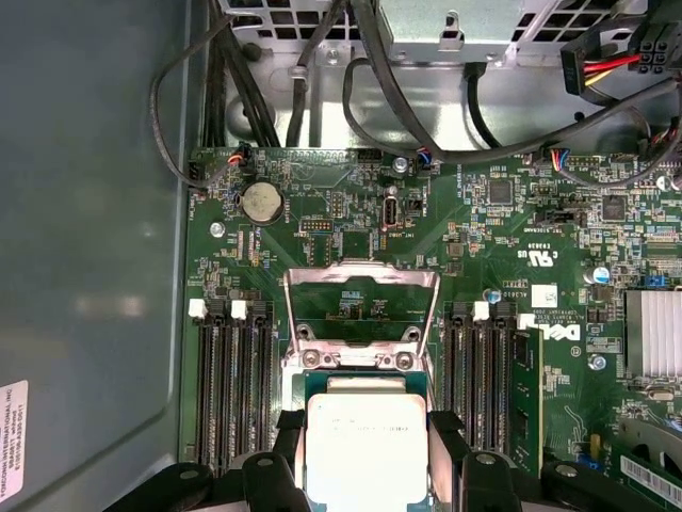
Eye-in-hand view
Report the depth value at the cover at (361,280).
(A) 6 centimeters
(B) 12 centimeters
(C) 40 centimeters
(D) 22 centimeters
D

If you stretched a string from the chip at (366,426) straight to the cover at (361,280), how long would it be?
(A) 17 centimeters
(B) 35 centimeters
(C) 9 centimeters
C

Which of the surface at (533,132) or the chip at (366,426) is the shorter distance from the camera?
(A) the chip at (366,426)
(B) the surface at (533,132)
A

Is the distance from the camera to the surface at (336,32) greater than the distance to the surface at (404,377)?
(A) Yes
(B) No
A

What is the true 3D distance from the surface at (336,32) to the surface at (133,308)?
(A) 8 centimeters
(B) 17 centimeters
B

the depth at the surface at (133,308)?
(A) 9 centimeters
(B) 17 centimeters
B

